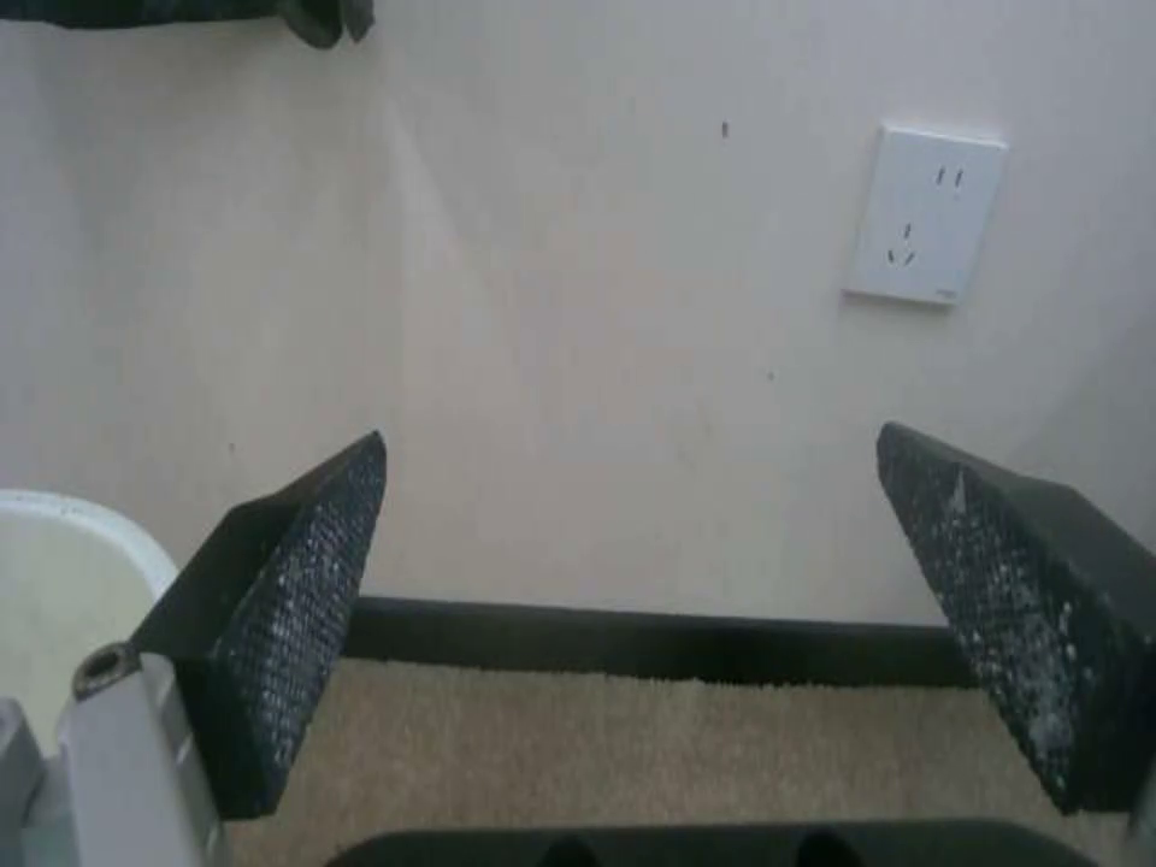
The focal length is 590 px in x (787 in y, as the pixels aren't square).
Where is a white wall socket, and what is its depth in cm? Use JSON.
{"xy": [924, 214], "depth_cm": 40.7}
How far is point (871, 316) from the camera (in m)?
0.440
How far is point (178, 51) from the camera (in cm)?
37.4
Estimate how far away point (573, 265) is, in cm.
42.6
